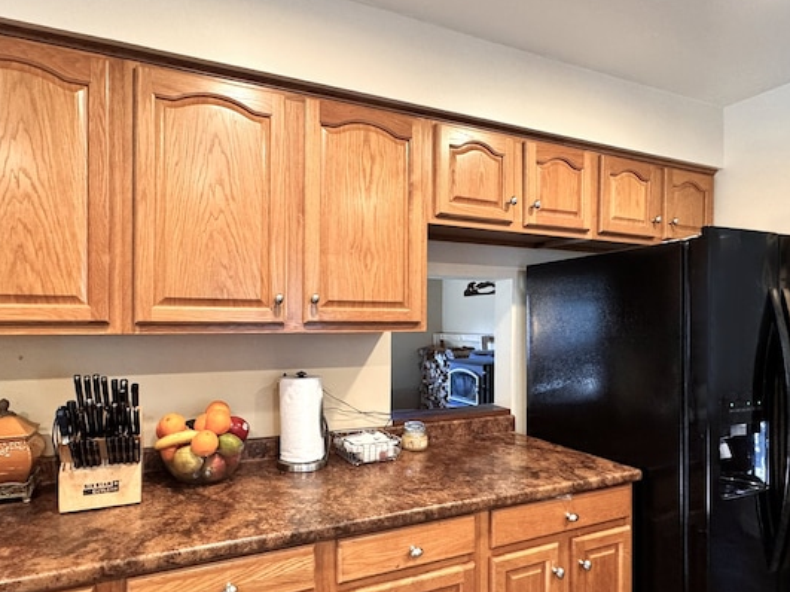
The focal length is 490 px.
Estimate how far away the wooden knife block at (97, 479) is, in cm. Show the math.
Endpoints: (57, 478), (142, 478)
Physical size ≈ 22.5 cm
Apparent size = 142 - 57 = 85 px
Depth = focal length · physical size / apparent size = 490 · 22.5 / 85 = 129.7 cm
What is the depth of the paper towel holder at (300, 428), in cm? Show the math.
Endpoints: (303, 371), (303, 472)
Physical size ≈ 34.4 cm
Apparent size = 472 - 371 = 101 px
Depth = focal length · physical size / apparent size = 490 · 34.4 / 101 = 166.9 cm
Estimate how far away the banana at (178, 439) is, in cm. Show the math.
Endpoints: (154, 446), (198, 433)
Physical size ≈ 13.5 cm
Apparent size = √((198 - 154)² + (446 - 433)²) = 46 px
Depth = focal length · physical size / apparent size = 490 · 13.5 / 46 = 143.8 cm
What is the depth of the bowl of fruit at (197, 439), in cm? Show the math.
Endpoints: (155, 433), (249, 433)
Physical size ≈ 28.0 cm
Apparent size = 249 - 155 = 94 px
Depth = focal length · physical size / apparent size = 490 · 28.0 / 94 = 146.0 cm
